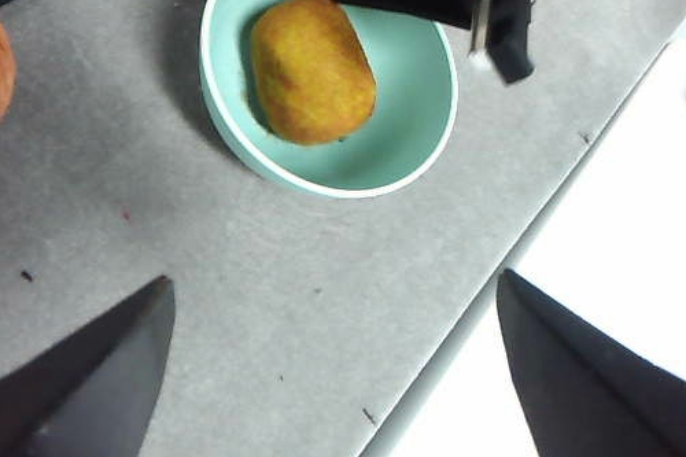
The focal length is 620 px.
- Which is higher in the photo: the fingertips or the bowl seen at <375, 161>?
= the bowl seen at <375, 161>
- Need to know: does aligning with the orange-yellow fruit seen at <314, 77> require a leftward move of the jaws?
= yes
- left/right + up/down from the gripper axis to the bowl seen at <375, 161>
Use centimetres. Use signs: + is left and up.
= -1.7, -4.2
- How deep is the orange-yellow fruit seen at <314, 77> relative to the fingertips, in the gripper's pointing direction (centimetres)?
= 16.3
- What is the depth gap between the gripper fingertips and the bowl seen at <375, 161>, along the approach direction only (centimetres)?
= 17.0
